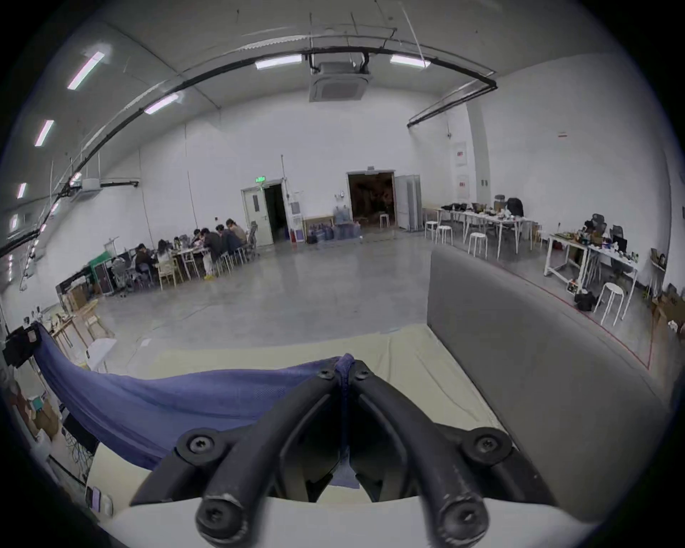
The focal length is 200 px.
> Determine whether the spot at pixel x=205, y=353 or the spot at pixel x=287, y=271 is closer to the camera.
spot at pixel x=205, y=353
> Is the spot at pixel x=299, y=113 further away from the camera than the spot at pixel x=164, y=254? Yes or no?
Yes
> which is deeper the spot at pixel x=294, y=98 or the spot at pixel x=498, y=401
spot at pixel x=294, y=98
